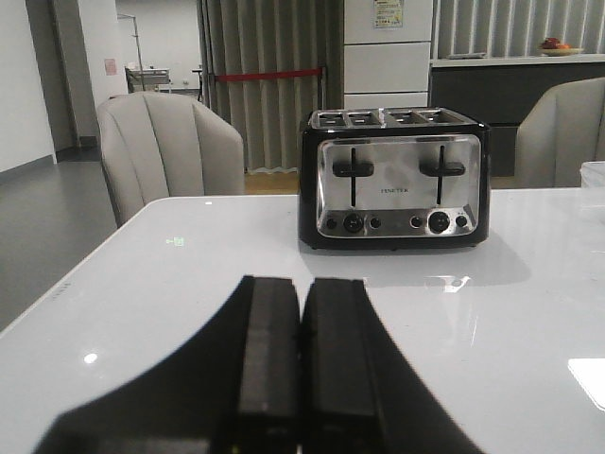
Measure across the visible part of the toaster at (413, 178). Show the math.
Real span: about 24.8 cm
Opposite edges: (300, 178), (488, 178)
Span in pixels = 488 - 300 = 188 px
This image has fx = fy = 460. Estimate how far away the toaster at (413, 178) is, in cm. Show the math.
Distance from the camera = focal length * real span / span in pixels = 460 * 24.8 / 188 = 60.7 cm
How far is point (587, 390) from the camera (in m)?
0.373
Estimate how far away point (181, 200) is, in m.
0.920
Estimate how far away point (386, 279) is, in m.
0.567
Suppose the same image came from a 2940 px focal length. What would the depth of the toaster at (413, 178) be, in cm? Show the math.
Distance from the camera = focal length * real span / span in pixels = 2940 * 24.8 / 188 = 387.8 cm
